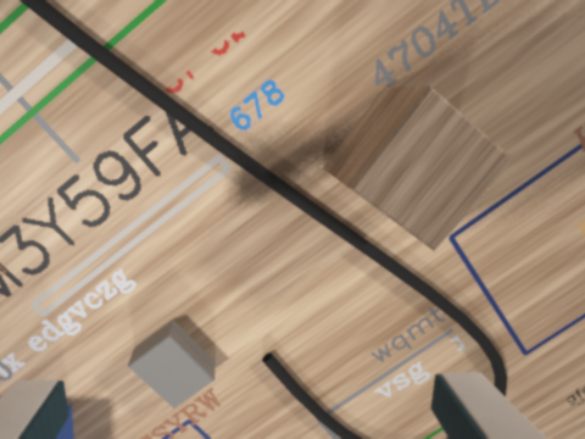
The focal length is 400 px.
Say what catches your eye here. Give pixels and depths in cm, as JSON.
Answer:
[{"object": "block", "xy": [418, 161], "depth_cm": 15.1}]

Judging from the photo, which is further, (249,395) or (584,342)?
(584,342)

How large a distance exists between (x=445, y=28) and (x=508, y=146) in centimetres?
6.5

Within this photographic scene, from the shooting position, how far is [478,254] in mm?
220

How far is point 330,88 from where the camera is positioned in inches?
7.18

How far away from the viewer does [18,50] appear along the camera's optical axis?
0.514 feet

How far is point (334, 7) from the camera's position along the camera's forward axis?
173 mm

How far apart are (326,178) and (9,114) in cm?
14.3

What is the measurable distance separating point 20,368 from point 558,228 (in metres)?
0.290

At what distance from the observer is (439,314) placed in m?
0.227

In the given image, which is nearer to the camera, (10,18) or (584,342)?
(10,18)

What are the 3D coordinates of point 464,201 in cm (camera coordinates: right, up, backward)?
(6.5, 0.7, -15.9)

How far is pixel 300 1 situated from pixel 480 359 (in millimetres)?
213

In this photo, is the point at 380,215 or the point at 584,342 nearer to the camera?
the point at 380,215

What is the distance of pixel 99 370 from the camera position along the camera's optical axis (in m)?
0.205

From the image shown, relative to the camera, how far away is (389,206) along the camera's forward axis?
15.5cm

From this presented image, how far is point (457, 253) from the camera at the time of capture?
21.8 cm

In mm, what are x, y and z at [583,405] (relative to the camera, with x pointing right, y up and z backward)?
(178, -114, -264)
